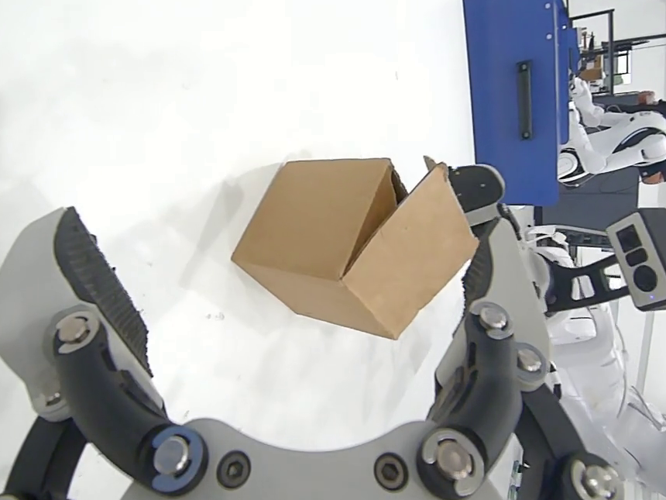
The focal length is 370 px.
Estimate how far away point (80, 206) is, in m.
0.155
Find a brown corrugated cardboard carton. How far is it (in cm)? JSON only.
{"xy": [335, 238], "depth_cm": 18.6}
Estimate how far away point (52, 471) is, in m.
0.068
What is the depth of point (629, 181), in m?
3.939
